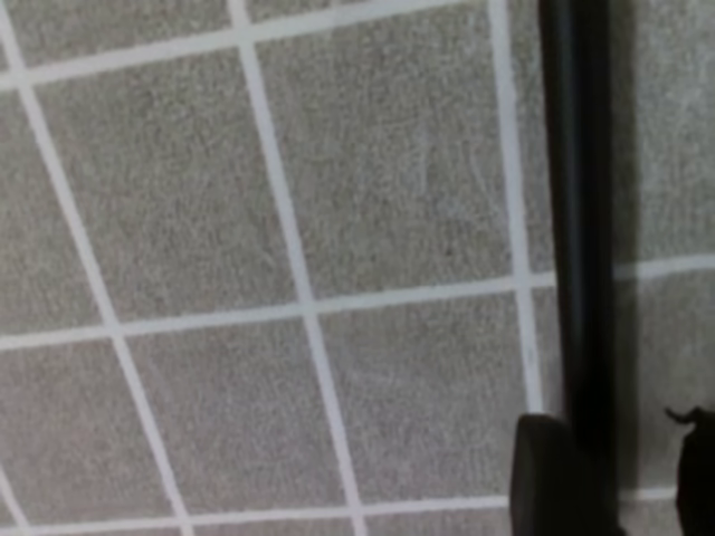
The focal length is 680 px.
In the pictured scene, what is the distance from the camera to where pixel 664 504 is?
0.12 m

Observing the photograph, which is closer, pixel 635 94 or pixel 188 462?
pixel 635 94

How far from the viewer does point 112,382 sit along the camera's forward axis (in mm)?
130

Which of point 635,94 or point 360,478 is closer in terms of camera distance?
point 635,94

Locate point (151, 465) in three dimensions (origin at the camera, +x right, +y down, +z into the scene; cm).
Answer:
(-3.9, 3.6, 13.7)

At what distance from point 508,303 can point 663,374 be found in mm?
28

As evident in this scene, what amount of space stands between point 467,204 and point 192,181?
45 millimetres

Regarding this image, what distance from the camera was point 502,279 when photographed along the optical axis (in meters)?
0.11

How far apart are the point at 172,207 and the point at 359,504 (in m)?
0.07

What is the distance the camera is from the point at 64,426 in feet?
0.45

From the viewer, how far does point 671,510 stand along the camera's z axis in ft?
0.41

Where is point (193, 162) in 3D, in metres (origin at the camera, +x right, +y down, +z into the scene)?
(-0.025, -0.020, 0.110)

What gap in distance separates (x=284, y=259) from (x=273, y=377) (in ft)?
0.08

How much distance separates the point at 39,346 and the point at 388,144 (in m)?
0.08

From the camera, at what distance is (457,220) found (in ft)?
0.36

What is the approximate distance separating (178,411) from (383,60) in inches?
2.96

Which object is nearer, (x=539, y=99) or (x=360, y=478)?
(x=539, y=99)

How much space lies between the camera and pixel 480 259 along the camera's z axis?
111mm

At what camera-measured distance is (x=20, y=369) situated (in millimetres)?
132

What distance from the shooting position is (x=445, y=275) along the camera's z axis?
4.43 inches

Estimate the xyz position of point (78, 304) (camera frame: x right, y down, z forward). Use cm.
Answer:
(-4.8, 0.3, 12.4)
